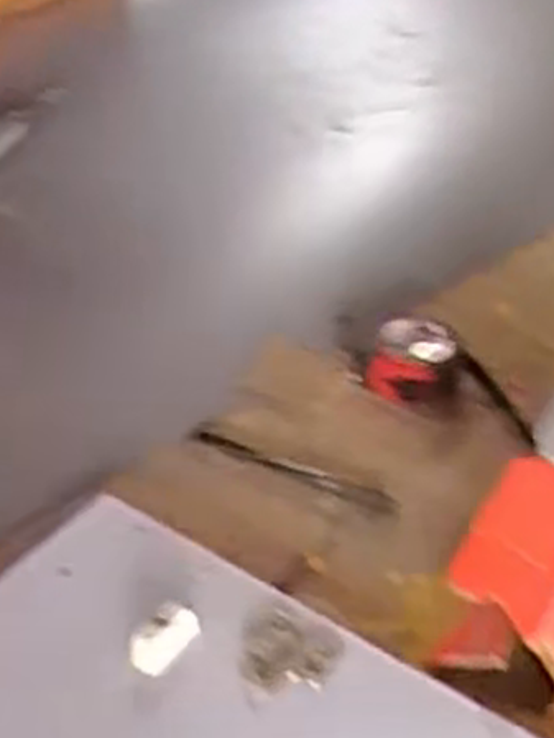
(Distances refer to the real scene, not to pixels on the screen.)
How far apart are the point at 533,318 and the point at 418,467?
17.9 cm

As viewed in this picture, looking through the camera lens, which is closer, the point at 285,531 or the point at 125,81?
the point at 285,531

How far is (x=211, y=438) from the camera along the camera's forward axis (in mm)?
878

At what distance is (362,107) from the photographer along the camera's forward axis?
123.4cm

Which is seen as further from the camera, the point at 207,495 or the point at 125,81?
the point at 125,81

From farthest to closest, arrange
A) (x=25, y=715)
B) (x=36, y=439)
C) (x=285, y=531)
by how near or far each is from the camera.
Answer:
(x=36, y=439) > (x=285, y=531) > (x=25, y=715)

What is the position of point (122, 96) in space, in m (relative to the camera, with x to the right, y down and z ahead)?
(-0.150, -0.267, 1.311)

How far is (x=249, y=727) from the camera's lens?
27.01 inches

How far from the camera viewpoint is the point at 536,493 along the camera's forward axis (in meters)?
0.706

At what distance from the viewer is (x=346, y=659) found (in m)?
0.714

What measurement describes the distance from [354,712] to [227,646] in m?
0.079

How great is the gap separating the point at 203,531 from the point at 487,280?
0.328 metres

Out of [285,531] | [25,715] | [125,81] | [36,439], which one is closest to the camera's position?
[25,715]

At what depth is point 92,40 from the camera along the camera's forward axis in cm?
139.9

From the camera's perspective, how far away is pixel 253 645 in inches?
28.12

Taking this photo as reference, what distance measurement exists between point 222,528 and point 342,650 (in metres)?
0.134

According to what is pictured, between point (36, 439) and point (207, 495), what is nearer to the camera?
point (207, 495)

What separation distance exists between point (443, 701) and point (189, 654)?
0.138 metres

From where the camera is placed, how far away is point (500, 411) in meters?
0.905

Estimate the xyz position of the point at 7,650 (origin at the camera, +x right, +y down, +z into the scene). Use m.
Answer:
(-0.145, 0.152, 0.722)

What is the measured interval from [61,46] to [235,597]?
2.589 feet

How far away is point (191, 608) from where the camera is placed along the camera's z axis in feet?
2.399

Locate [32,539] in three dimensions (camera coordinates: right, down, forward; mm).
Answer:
(-146, 103, 801)
